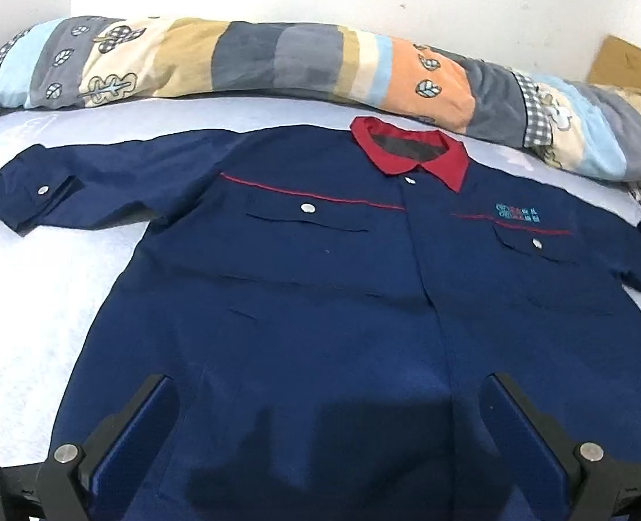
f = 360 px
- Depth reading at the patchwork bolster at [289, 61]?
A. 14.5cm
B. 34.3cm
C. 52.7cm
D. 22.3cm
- C. 52.7cm
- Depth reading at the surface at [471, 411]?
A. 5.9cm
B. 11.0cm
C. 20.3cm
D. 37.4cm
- C. 20.3cm
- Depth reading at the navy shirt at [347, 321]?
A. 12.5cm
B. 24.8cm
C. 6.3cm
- B. 24.8cm
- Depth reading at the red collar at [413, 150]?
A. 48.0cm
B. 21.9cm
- A. 48.0cm
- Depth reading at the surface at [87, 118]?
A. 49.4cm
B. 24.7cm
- A. 49.4cm
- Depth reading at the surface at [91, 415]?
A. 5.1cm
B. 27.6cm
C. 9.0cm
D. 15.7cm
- D. 15.7cm
